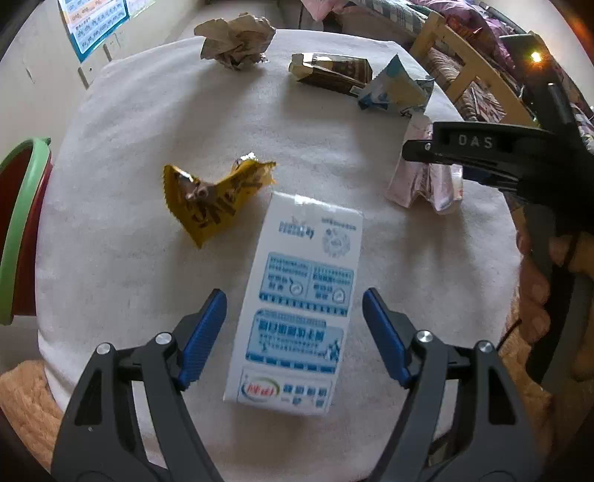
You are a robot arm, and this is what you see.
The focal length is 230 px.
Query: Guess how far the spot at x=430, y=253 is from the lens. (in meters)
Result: 0.159 m
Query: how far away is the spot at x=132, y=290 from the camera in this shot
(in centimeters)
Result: 12.0 cm
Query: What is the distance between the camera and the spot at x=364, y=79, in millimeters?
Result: 190 mm
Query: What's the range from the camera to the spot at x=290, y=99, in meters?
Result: 0.189 m
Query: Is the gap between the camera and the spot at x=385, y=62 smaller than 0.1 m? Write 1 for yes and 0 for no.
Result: 0
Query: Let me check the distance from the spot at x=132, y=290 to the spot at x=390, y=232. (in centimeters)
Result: 18.7 cm
